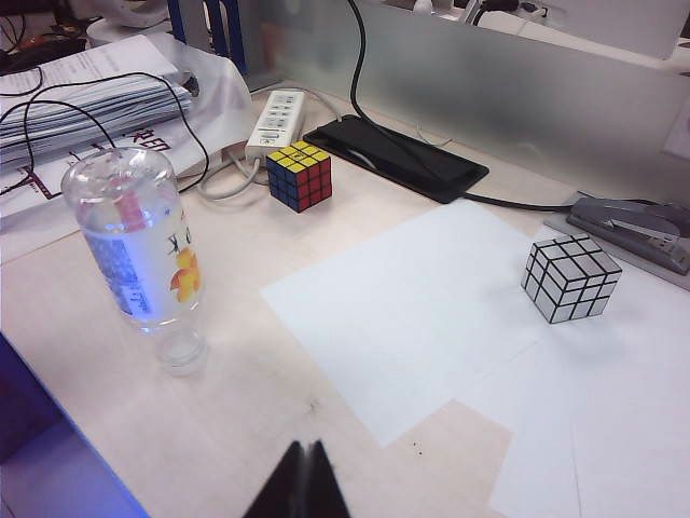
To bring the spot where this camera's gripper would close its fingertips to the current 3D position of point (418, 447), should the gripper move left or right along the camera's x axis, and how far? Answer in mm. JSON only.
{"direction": "right", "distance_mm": 62}

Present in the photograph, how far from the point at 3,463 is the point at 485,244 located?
1.361m

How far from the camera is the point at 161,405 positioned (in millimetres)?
410

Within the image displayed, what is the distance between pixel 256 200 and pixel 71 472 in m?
1.033

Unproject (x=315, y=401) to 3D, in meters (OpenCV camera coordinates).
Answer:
(-0.030, 0.122, 0.413)

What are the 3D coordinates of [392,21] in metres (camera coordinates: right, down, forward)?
(0.060, -0.341, 0.711)

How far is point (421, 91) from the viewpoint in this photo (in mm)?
746

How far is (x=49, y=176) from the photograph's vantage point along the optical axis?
0.619 m

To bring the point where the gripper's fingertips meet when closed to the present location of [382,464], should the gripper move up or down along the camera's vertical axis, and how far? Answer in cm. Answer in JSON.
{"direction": "down", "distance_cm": 12.0}

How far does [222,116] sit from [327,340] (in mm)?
389

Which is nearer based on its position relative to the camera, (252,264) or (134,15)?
(252,264)

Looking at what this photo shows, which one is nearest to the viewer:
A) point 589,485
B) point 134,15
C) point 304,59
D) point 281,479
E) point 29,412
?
point 281,479

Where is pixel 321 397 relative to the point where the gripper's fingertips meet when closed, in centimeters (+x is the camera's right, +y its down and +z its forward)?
(-1.6, 8.2, 31.9)

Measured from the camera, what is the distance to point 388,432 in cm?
39.2

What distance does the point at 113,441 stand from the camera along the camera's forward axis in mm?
386

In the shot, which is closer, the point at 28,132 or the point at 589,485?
the point at 589,485

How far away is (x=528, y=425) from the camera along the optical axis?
396 mm

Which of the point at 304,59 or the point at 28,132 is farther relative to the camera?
the point at 304,59

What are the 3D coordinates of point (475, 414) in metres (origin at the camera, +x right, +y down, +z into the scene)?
(0.102, 0.129, 0.404)

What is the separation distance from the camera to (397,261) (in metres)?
0.544

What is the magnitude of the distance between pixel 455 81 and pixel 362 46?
147 millimetres

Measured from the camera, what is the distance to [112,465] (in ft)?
1.219

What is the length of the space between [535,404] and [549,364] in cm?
4.6

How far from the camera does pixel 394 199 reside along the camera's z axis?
2.078ft

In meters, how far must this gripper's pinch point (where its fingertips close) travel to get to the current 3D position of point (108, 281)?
0.286

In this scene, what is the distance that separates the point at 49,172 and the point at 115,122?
0.361ft

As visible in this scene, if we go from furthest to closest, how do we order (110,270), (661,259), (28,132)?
(28,132) > (661,259) > (110,270)
